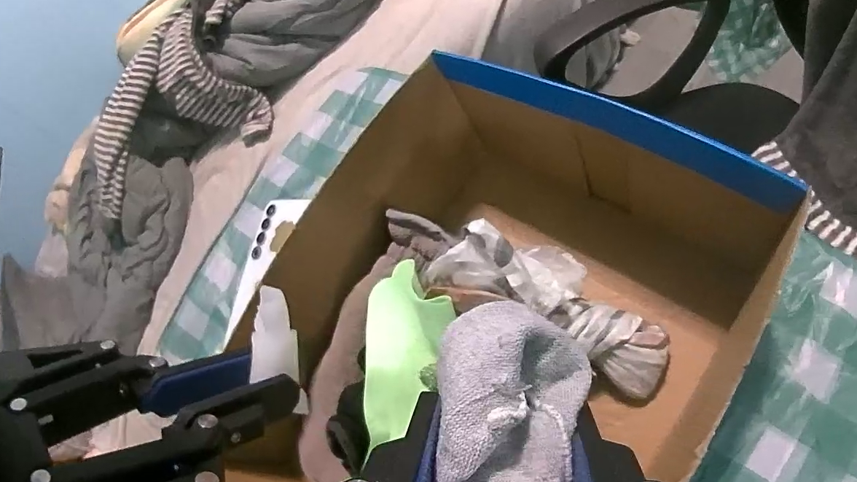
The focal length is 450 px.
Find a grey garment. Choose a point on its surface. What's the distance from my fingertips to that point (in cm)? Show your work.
Where the fingertips would meet: pixel (499, 418), depth ≈ 12.9 cm
Grey garment: pixel (512, 377), depth ≈ 10.6 cm
Ahead = object depth − fingertip depth = 10.6 − 12.9 = -2.3 cm
Right of the fingertips ≈ 0.3 cm
Down from the fingertips ≈ -1.7 cm
Distance = √(ahead² + right² + down²) = √((-2.3)² + 0.3² + (-1.7)²) = 2.9 cm
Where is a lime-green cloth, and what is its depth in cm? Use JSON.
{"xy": [407, 324], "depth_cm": 23.6}
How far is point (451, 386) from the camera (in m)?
0.11
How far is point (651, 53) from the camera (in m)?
1.16
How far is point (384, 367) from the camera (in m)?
0.23
